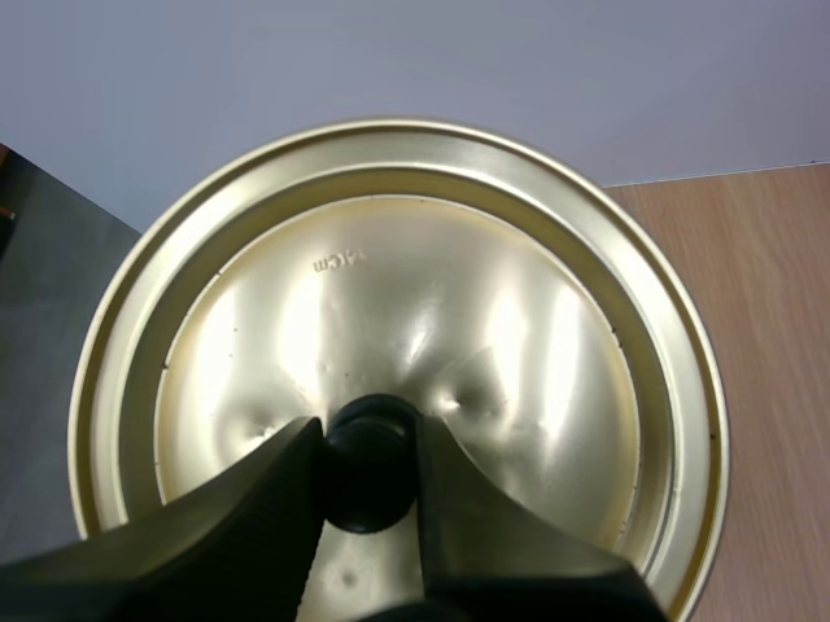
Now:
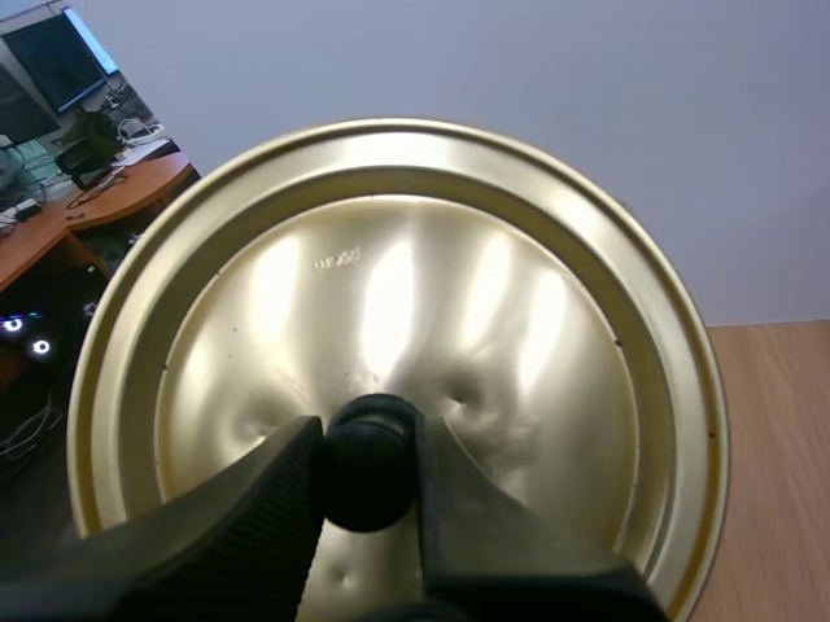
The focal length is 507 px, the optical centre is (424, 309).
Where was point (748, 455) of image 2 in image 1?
[721, 378]
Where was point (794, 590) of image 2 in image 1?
[776, 566]
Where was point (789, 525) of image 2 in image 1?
[771, 476]
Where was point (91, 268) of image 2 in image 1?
out of view
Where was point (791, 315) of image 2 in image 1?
[781, 165]
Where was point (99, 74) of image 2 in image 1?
out of view
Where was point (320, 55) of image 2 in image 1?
out of view
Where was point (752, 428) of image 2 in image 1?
[727, 338]
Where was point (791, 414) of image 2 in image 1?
[777, 314]
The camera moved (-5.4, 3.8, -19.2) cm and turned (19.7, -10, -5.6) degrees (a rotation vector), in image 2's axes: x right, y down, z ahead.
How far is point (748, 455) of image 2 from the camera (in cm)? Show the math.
Match in image 1: (721, 378)
Lens distortion: small
Without the rotation = (721, 378) rotated by (-19.7, 10, 5.6) degrees = (890, 643)
Shift in y = 643 - 455 = 188 px
Pixels from centre = 643 - 309 = 334 px
Depth = (focal length × move down - pixels from centre × move ahead) / shift = (507 × 3.8 - 334 × (-19.2)) / 188 = (1926.6 - (-6412.8)) / 188 = 8339.4 / 188 = 44.4 cm
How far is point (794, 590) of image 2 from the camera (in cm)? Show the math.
Match in image 1: (776, 566)
Lens distortion: small
Without the rotation = (776, 566) rotated by (-19.7, 10, 5.6) degrees = (1043, 1002)
Shift in y = 1002 - 590 = 412 px
Pixels from centre = 1002 - 309 = 693 px
Depth = (focal length × move down - pixels from centre × move ahead) / shift = (507 × 3.8 - 693 × (-19.2)) / 412 = (1926.6 - (-13305.6)) / 412 = 15232.2 / 412 = 37.0 cm
